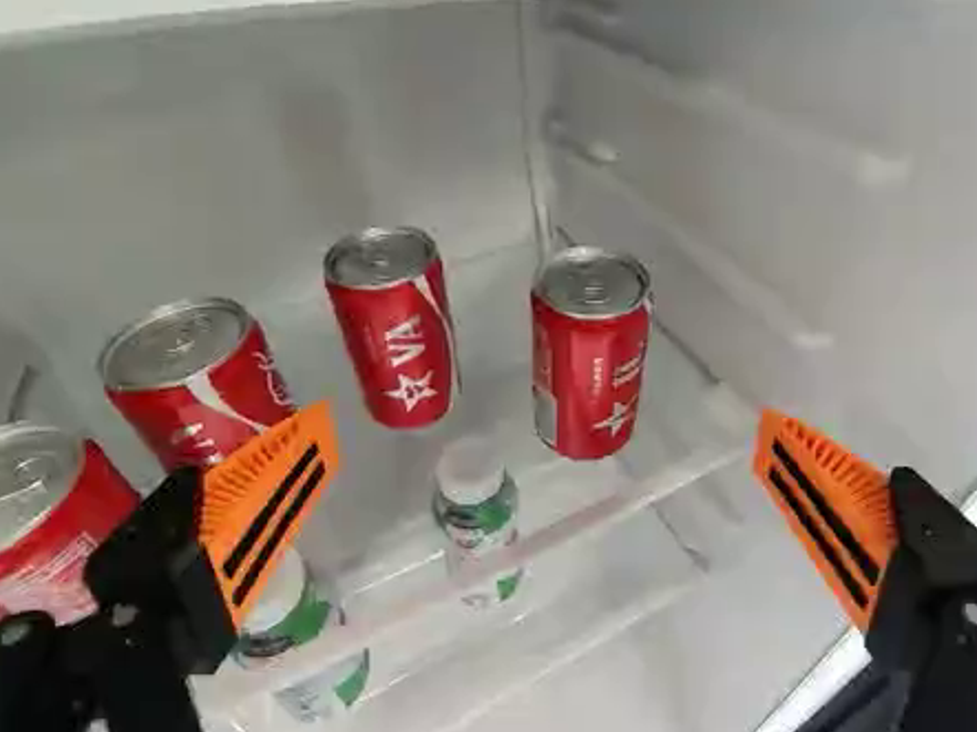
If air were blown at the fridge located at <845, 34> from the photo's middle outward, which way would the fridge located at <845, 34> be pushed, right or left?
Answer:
right
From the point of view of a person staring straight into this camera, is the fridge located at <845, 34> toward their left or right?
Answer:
left
